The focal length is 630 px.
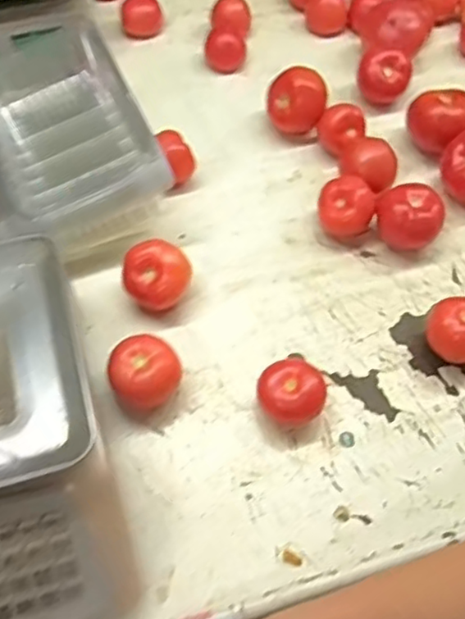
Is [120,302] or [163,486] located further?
[120,302]

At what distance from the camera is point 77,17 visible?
0.88m

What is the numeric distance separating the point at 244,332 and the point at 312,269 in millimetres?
119

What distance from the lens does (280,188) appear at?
2.686ft

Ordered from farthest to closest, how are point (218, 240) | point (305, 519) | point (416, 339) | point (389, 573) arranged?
point (218, 240)
point (416, 339)
point (305, 519)
point (389, 573)

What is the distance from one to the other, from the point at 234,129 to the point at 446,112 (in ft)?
0.90

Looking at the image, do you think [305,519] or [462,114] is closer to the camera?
[305,519]

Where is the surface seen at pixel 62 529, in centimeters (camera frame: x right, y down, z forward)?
(-14.1, 18.3, 51.1)

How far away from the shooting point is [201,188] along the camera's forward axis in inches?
32.10

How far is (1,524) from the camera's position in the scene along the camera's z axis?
507mm

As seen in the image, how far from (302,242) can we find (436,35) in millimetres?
459

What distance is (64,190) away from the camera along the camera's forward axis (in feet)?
2.47

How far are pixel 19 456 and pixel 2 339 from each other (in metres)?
0.12

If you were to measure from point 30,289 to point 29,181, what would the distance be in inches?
9.76

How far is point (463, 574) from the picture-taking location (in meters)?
0.36

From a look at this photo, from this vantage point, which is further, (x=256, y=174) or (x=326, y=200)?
(x=256, y=174)

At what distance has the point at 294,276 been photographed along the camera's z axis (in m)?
0.74

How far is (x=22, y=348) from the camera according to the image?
21.80 inches

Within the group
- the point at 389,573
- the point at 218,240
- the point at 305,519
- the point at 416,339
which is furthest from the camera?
the point at 218,240

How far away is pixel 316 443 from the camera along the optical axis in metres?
0.62

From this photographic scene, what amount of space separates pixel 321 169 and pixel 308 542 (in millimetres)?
474

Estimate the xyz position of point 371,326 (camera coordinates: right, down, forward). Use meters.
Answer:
(0.155, 0.020, 0.698)

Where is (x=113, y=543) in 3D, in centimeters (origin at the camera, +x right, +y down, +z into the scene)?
(-10.1, 19.9, 52.3)
